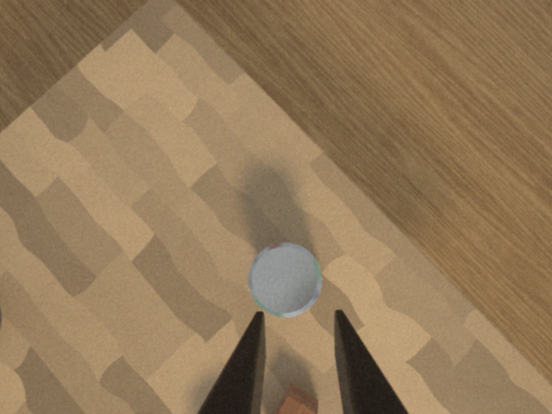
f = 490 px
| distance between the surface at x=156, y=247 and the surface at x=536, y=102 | 126.4 centimetres |
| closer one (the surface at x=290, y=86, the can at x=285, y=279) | the can at x=285, y=279 |
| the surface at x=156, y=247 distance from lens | 57.4 centimetres |
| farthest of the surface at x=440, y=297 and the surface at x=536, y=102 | the surface at x=536, y=102 |
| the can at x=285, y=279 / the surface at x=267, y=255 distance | 2.6 centimetres |
